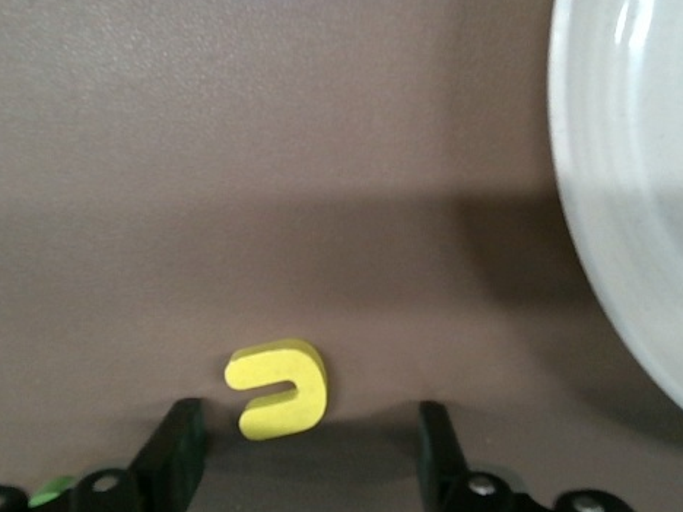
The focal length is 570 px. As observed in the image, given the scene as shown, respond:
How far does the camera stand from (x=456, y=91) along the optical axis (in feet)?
0.448

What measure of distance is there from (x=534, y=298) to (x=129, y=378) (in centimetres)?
11.0

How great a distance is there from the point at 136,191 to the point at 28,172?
1.11 inches

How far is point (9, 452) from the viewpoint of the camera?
160 mm

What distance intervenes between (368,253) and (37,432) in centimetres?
10.4

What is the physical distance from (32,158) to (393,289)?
9.8cm

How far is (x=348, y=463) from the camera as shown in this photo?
15.8cm

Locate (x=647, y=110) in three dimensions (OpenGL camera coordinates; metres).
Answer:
(0.072, 0.034, -0.129)

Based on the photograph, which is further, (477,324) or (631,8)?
(477,324)

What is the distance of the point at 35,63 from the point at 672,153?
0.516ft

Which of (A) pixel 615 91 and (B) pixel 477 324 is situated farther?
(B) pixel 477 324

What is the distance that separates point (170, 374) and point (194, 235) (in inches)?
1.52

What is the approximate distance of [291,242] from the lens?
146 mm

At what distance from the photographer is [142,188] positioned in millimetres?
144

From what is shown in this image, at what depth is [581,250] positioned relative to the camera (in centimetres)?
11.7

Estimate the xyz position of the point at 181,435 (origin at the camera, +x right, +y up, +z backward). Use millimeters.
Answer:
(-39, -44, -142)

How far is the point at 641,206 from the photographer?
13.3cm

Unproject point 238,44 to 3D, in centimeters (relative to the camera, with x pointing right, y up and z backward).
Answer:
(-2.5, 5.2, -13.6)

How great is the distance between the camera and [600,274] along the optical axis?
11.7cm

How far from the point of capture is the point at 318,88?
13.8cm
